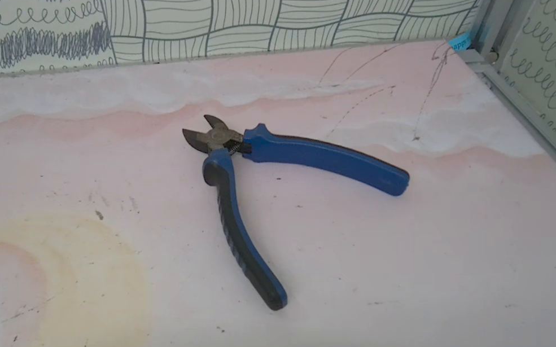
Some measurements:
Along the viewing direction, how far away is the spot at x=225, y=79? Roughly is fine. 0.37 metres
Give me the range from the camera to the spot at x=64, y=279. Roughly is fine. 0.20 metres
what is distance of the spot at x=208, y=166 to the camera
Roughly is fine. 0.24 metres
